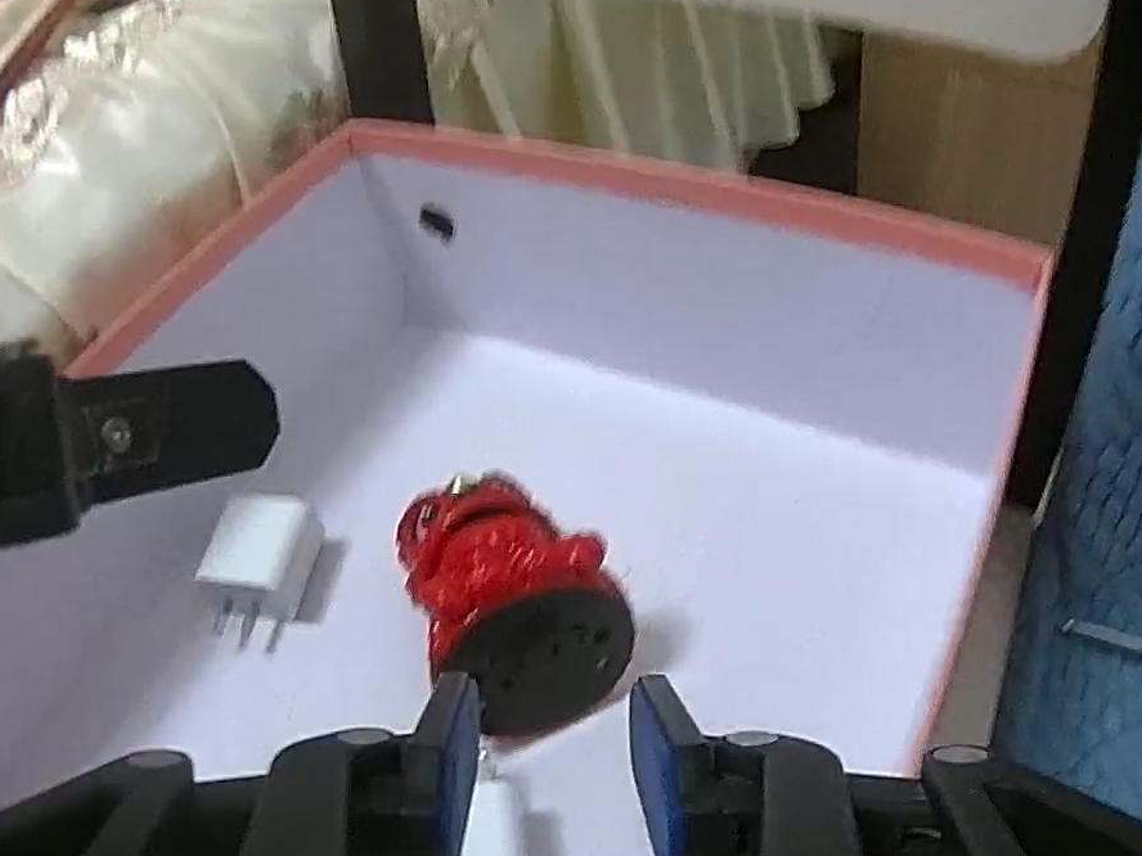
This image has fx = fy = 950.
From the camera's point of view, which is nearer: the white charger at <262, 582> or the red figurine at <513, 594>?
red figurine
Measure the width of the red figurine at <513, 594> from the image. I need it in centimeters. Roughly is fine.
6
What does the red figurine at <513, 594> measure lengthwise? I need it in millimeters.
97
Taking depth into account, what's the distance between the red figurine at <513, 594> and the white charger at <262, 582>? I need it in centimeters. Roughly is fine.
13
